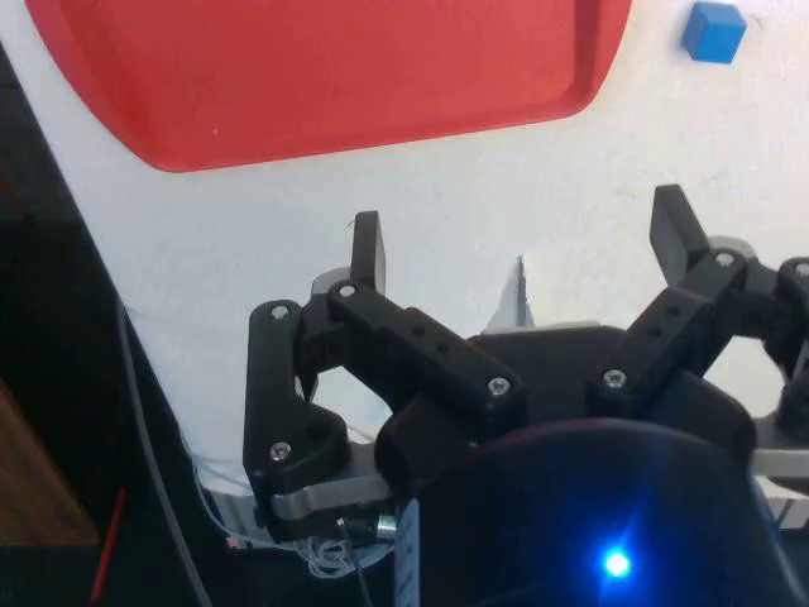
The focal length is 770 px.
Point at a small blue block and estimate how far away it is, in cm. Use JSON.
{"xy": [716, 30], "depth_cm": 51.8}
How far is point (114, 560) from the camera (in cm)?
120.1
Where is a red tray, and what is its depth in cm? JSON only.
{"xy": [341, 63], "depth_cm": 56.0}
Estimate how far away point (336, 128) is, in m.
0.598
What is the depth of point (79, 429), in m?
1.339
